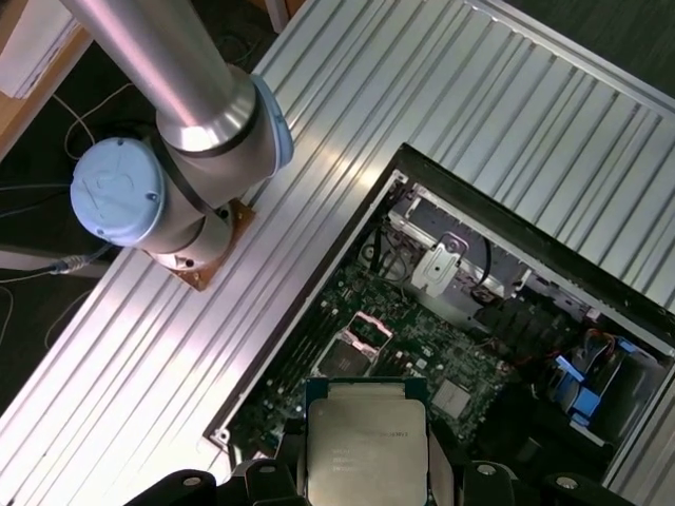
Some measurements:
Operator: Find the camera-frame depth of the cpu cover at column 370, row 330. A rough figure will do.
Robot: 25 inches
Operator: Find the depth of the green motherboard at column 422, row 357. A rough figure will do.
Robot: 25 inches
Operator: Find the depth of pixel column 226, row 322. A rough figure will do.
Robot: 27 inches
